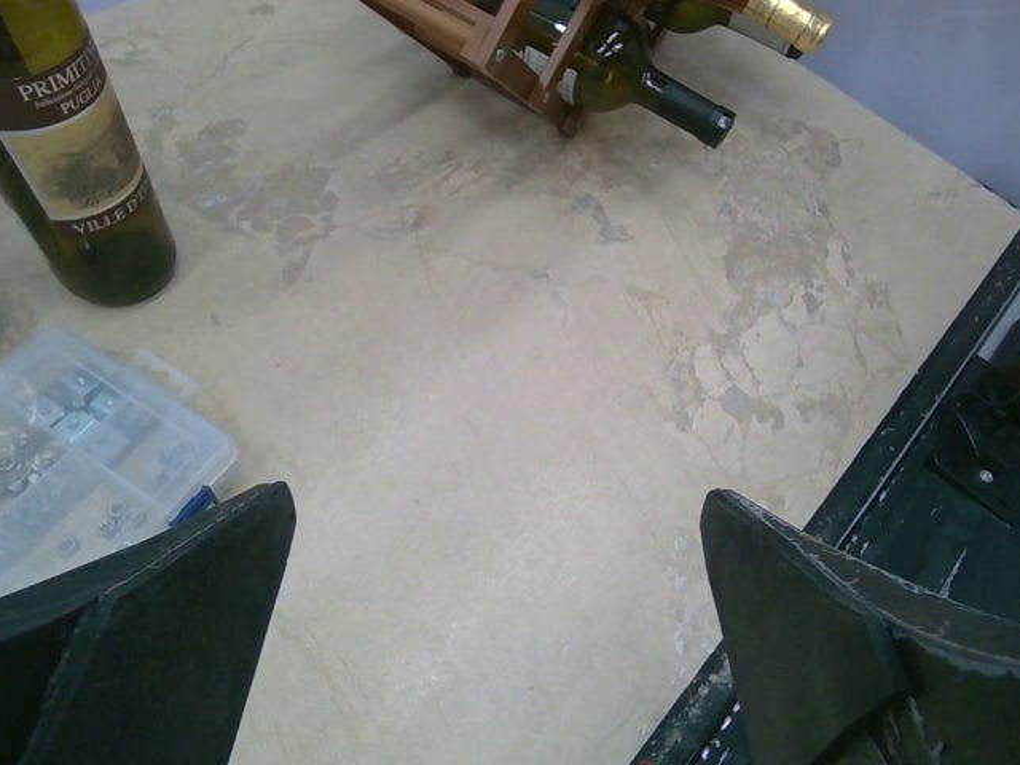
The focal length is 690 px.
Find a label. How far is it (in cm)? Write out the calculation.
Location: (50, 110)
Opposite edges: (16, 165), (124, 121)
Span in the image = √((124 - 16)² + (165 - 121)²) = 117 px
Real span ≈ 5.5 cm
Distance = focal length × real span / span in the image = 690 × 5.5 / 117 = 32.4 cm
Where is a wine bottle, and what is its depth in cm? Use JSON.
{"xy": [612, 78], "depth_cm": 51.8}
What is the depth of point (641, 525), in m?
0.434
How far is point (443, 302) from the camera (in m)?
0.493
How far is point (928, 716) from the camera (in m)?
0.065
